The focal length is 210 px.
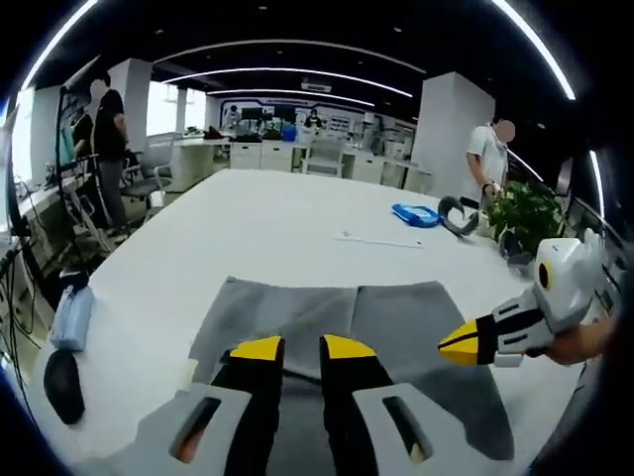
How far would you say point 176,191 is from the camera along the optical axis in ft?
8.78

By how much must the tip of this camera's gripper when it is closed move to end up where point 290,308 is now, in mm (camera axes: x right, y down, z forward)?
(-22, 38, 141)

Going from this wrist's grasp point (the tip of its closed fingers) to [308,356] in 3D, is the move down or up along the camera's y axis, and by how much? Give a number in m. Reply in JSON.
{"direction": "down", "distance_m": 0.075}

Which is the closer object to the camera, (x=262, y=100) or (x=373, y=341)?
(x=373, y=341)

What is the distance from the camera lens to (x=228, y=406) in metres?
0.04

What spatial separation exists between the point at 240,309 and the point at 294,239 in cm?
20.8

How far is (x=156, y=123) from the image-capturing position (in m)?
3.38

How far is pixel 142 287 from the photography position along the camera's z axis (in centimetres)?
23.9

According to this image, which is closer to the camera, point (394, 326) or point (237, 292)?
point (394, 326)

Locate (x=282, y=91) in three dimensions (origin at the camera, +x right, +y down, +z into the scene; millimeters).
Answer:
(-796, -4411, 5018)

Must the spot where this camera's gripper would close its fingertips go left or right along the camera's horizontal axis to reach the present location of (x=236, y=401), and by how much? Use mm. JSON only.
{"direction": "left", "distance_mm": 20}

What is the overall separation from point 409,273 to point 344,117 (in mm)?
6325

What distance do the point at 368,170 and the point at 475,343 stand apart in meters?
2.72

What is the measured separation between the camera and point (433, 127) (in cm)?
280.3

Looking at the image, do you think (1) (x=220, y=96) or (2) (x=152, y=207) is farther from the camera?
(1) (x=220, y=96)

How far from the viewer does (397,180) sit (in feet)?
12.38

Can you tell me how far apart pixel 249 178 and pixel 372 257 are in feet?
2.00

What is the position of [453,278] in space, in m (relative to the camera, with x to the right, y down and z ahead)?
(0.308, 0.079, 0.369)

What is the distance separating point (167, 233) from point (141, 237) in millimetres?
68

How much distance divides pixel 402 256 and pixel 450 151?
312.2cm

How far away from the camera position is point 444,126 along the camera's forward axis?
2.51 metres

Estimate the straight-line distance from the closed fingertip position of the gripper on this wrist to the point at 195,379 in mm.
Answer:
146

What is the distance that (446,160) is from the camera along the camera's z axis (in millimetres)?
2535

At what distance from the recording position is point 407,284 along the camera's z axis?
0.34 metres

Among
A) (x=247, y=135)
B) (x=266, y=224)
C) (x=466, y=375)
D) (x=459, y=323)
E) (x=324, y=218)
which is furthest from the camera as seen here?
(x=247, y=135)

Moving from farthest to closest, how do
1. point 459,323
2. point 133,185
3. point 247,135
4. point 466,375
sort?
point 247,135, point 133,185, point 459,323, point 466,375

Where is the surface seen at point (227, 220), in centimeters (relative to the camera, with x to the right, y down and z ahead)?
(-19.2, -4.8, 46.1)
